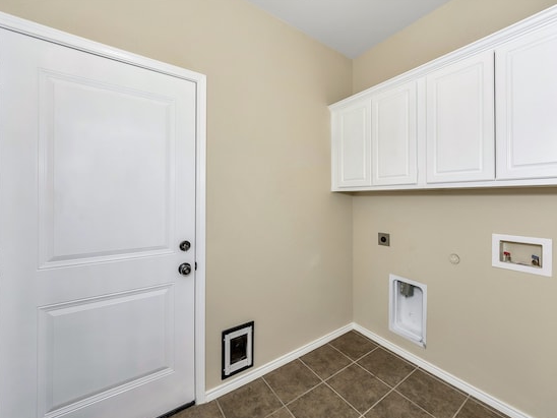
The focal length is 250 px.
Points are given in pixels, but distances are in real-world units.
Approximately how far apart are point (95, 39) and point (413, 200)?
2.25 metres

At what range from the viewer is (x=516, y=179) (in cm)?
117

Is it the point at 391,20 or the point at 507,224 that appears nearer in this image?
the point at 507,224

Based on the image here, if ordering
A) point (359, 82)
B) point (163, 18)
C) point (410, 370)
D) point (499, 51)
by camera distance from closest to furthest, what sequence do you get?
point (499, 51), point (163, 18), point (410, 370), point (359, 82)

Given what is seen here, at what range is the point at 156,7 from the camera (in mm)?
1485

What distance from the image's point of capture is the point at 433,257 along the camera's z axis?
179cm

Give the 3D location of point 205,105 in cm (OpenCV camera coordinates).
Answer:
(-45, -67, 163)

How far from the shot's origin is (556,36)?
1039 mm

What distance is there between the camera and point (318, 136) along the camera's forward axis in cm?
220

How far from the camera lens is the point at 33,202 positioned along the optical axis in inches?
48.5

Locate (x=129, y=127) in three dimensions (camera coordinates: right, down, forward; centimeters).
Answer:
(-80, -44, 142)

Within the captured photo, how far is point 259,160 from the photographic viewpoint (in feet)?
6.11

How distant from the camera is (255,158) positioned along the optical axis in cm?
184

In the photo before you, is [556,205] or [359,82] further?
[359,82]

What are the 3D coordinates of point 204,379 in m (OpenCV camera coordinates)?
(-0.47, 1.12, 1.65)

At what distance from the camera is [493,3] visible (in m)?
1.47

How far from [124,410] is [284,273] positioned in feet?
4.04

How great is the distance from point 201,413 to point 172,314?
2.11ft

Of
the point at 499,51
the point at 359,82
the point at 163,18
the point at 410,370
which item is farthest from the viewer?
the point at 359,82

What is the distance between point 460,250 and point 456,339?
0.64m

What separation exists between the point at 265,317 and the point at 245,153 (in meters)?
1.26

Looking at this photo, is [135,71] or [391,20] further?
[391,20]

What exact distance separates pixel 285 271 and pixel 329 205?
0.74 meters
